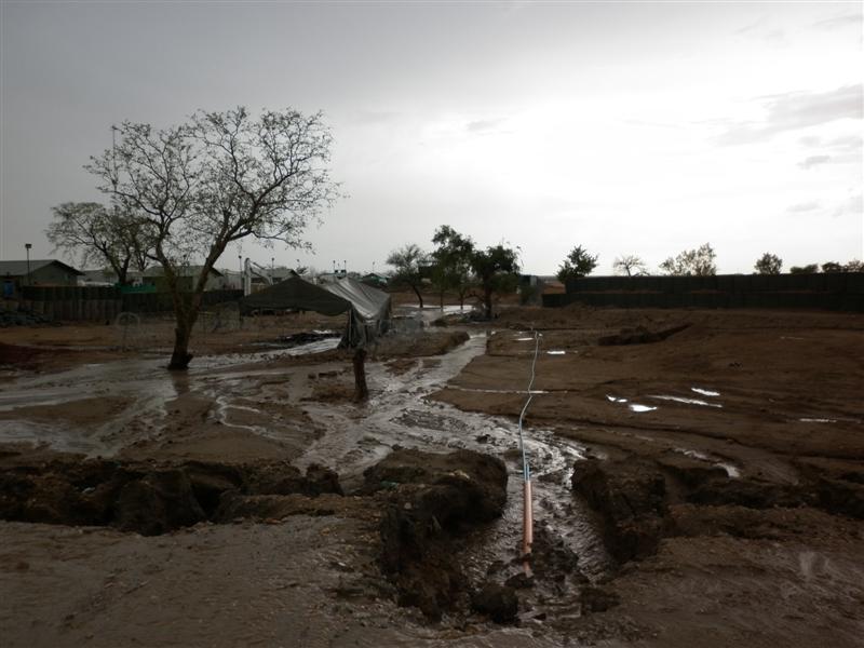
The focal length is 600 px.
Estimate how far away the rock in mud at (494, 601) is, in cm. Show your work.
Edges: (470, 603), (519, 603)
Real size ≈ 30.7 cm
Apparent size = 519 - 470 = 49 px
Depth = focal length · real size / apparent size = 600 · 30.7 / 49 = 375.9 cm
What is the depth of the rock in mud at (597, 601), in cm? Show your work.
Edges: (579, 600), (619, 600)
Real size ≈ 25.9 cm
Apparent size = 619 - 579 = 40 px
Depth = focal length · real size / apparent size = 600 · 25.9 / 40 = 388.5 cm
